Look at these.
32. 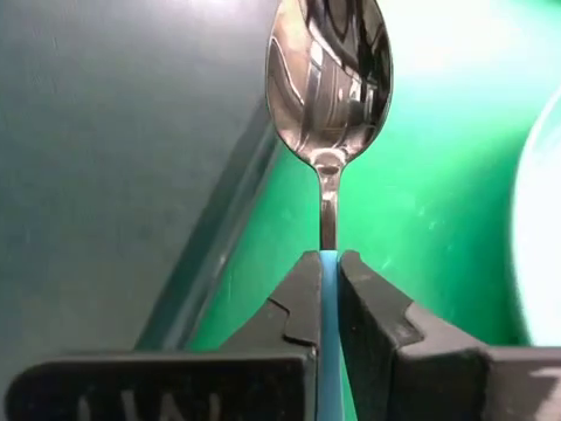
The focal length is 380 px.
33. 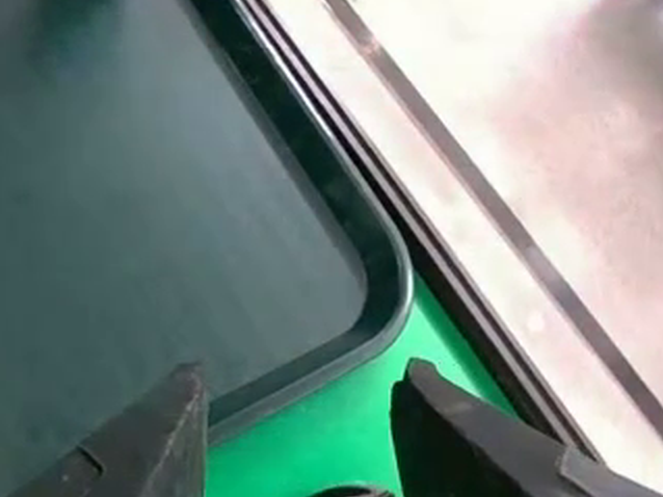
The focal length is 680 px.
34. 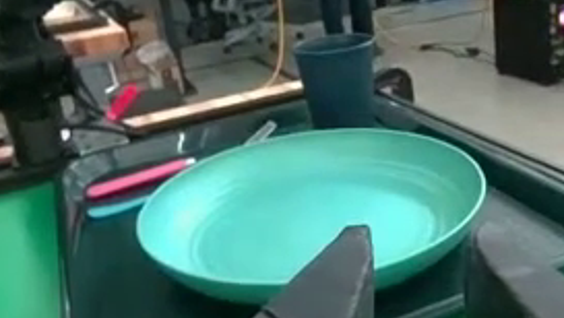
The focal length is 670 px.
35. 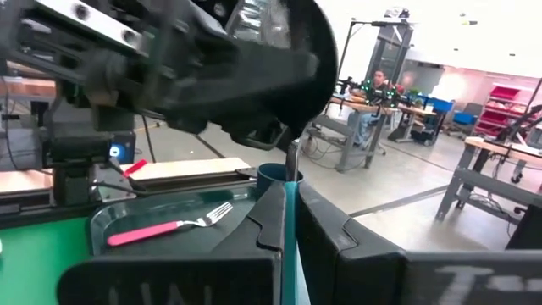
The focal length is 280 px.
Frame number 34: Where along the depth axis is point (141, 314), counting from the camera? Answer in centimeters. 44.6 cm
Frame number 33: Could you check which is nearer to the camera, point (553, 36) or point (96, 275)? point (96, 275)
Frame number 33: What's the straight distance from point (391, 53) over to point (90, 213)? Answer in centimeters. 176.2 cm
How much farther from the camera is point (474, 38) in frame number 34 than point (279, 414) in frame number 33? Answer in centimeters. 451.2 cm
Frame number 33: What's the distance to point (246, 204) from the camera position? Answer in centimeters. 41.3 cm
